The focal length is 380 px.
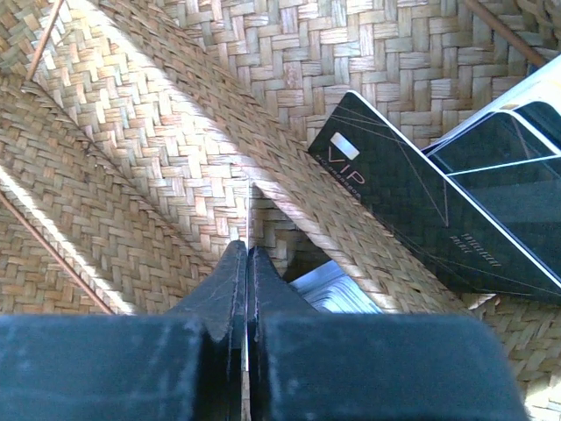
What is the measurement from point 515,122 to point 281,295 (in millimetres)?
65

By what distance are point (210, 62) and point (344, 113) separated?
7.5cm

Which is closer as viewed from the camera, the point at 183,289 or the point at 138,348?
the point at 138,348

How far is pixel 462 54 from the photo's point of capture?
14.5cm

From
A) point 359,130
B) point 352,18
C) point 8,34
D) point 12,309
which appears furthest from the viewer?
point 12,309

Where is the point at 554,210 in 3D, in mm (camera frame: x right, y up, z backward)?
(64, 0, -93)

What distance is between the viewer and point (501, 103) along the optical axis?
95mm

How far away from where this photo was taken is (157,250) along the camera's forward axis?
0.19 metres

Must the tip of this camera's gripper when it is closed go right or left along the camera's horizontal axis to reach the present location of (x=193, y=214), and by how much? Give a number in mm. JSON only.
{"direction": "left", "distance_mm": 34}

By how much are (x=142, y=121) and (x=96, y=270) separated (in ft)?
0.27

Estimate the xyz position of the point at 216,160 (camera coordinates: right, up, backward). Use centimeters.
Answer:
(-3.2, 2.5, -18.9)

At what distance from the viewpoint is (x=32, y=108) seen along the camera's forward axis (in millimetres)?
195

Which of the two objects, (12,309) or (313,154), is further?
(12,309)

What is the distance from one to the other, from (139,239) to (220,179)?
5.0cm

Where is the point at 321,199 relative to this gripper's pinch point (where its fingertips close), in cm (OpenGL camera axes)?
(2.8, 2.1, 1.1)

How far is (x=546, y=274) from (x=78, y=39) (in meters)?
0.23

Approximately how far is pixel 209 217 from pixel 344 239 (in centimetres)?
9.4

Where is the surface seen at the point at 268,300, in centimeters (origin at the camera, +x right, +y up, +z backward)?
(-0.3, -2.1, -9.0)

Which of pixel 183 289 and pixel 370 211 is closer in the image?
pixel 370 211

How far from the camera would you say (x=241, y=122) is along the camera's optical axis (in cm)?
13.9

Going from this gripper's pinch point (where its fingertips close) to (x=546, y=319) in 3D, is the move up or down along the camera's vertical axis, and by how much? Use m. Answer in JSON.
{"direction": "down", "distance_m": 0.018}

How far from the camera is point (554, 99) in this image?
0.08 metres

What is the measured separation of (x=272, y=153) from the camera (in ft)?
0.46

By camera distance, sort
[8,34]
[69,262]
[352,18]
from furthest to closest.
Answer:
[69,262] > [8,34] > [352,18]

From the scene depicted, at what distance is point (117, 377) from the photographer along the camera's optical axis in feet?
0.10

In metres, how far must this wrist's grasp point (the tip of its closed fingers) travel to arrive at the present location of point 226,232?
0.05

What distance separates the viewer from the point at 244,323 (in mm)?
77
